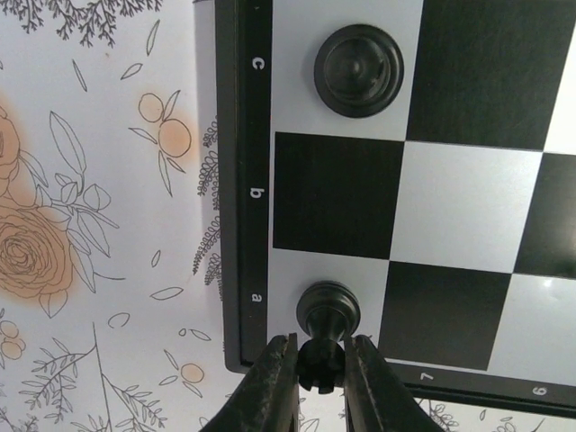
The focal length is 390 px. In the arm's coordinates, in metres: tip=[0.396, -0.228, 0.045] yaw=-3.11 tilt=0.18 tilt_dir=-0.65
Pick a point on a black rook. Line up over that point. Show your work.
Black rook: at (327, 310)
Where the gripper would land: (320, 355)
Error right in the image ≈ 0.000 m
Error up in the image ≈ 0.006 m
Image right, in the arm's axes = (cos(yaw), sin(yaw)) = (cos(-3.11), sin(-3.11)) = (-1.000, -0.032)
Image up, in the arm's axes = (-sin(yaw), cos(yaw)) = (0.032, -1.000)
Move = error right * image right + error up * image up = 0.000 * (-1.000, -0.032) + 0.006 * (0.032, -1.000) = (0.000, -0.006) m
New position = tip + move = (0.396, -0.228) + (0.000, -0.006) = (0.396, -0.234) m
Distance to move = sqrt(0.000^2 + (-0.006)^2) = 0.006 m
Already lined up (within 0.02 m)? 0.006 < 0.02, so yes
